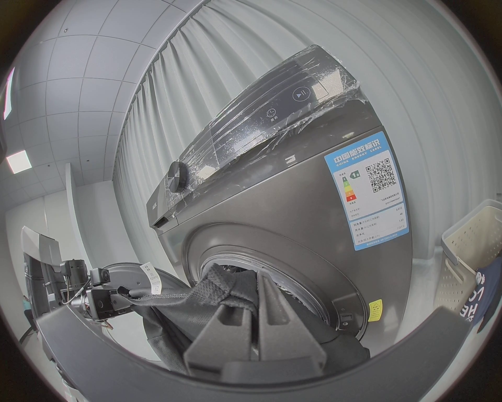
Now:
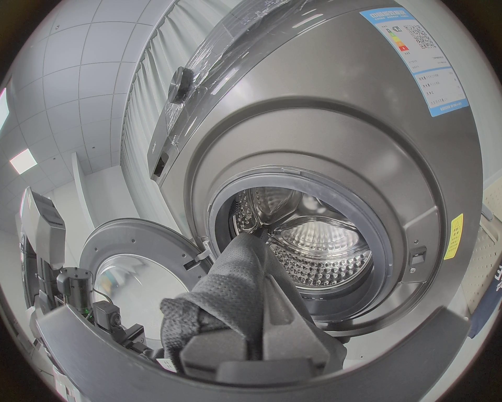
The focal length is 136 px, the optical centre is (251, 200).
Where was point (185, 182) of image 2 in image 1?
[182, 244]
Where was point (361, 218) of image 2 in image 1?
[299, 295]
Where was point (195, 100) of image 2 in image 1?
[191, 197]
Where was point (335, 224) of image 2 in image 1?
hidden
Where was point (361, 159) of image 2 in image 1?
[298, 266]
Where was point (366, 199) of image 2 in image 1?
[303, 285]
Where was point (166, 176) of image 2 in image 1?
[166, 232]
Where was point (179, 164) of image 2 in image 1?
[178, 231]
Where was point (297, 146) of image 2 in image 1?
[260, 251]
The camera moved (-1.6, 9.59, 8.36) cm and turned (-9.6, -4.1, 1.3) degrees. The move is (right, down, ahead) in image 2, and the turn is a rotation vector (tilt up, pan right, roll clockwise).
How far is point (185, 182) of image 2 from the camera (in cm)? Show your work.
In image 1: (182, 244)
Lens distortion: too large to triangulate
Estimated depth ≈ 25.4 cm
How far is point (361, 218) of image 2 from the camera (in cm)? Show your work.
In image 1: (299, 295)
Lens distortion: too large to triangulate
Estimated depth ≈ 10.9 cm
